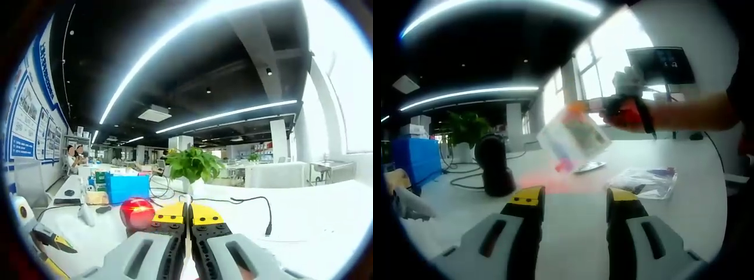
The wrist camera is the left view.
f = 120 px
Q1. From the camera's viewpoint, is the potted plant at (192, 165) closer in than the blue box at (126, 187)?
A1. No.

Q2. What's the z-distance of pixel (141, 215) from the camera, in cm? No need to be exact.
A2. 23cm.

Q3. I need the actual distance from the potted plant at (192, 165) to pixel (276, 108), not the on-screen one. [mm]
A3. 4229mm.

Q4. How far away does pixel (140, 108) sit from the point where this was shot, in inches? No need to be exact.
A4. 145in.

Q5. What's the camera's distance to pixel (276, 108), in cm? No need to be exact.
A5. 347cm.

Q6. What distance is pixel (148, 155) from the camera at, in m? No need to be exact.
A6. 5.18m.

